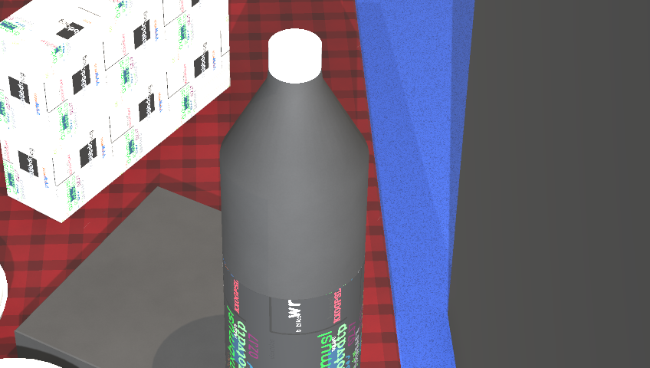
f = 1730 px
From the lens, the box at (139,295) is about 122 cm away.
Taking the bottle at (293,219) as the reference, point (18,136) is farther away by 29 cm.
Along the optical axis, point (418,297) is offset behind point (100,147) by 82 cm.
From the lens, point (128,7) is about 128 cm away.
The camera's distance to point (85,248) comes out to 129 cm.
Measured from the camera, point (215,244) is 126 cm away.
Measured from the camera, point (203,100) is 142 cm away.
